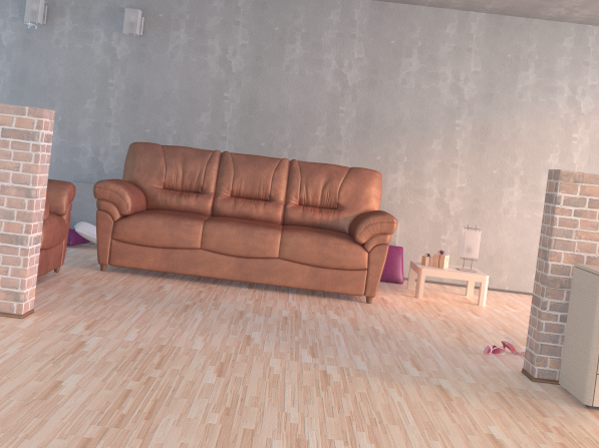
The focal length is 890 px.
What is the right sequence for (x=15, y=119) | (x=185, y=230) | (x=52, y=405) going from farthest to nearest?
1. (x=185, y=230)
2. (x=15, y=119)
3. (x=52, y=405)

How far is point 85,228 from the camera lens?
7.53 m

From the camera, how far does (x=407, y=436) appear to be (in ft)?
10.7

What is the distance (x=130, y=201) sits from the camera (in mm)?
6318

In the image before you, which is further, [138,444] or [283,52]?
[283,52]

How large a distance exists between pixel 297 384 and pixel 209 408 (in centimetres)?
61

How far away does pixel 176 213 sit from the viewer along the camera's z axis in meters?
6.55

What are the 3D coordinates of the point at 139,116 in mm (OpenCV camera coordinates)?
(-1448, -974, 8000)

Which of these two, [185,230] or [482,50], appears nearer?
[185,230]

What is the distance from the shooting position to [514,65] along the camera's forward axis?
315 inches

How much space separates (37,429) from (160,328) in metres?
1.81

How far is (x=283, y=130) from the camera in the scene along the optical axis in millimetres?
8016

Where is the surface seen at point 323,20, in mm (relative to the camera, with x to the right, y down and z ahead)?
(216, -1833, 7953)

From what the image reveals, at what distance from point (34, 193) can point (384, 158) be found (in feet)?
13.9

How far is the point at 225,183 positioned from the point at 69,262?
1335 mm

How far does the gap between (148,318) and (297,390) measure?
141cm

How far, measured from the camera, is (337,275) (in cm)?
635

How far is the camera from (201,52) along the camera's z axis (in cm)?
796

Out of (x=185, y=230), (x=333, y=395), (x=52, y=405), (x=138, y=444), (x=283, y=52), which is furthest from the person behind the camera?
(x=283, y=52)

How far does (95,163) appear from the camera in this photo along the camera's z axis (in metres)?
8.02

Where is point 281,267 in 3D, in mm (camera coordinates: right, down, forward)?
(-130, 306, 6346)

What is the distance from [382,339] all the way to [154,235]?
2013mm
